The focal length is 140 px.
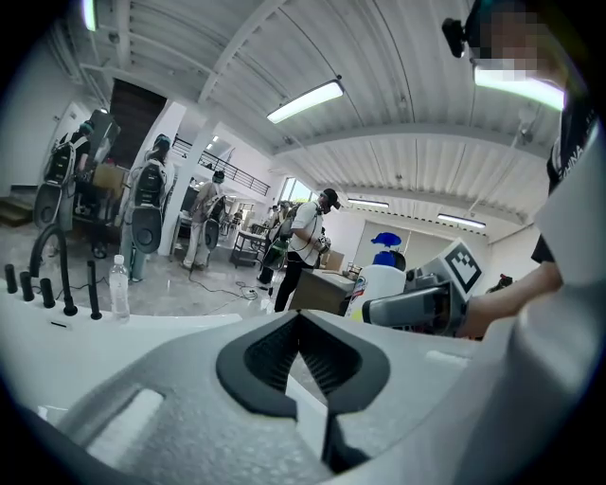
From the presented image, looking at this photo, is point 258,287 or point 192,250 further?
point 258,287

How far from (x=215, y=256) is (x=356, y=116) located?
3.577 metres

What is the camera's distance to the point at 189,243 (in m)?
1.927

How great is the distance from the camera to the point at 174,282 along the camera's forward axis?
57.24 inches

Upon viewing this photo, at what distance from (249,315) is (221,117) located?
335.7 centimetres

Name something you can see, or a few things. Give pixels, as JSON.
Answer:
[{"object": "bottle", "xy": [383, 283]}]

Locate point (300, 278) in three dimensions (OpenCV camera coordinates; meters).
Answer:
(0.003, 0.358, 1.324)

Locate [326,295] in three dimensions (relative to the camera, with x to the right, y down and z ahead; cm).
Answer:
(21.6, 45.1, 114.3)

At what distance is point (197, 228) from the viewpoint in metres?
1.917

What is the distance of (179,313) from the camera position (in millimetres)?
1066

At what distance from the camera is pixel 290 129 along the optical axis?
7.468ft

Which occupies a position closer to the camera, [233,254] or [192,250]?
[192,250]

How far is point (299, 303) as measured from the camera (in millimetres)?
1283

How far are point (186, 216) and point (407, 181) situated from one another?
4.342m

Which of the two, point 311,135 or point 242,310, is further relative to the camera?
point 311,135

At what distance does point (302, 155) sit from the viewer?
308.1cm

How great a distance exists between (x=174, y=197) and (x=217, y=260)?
1530 millimetres

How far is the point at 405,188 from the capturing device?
279.1 cm
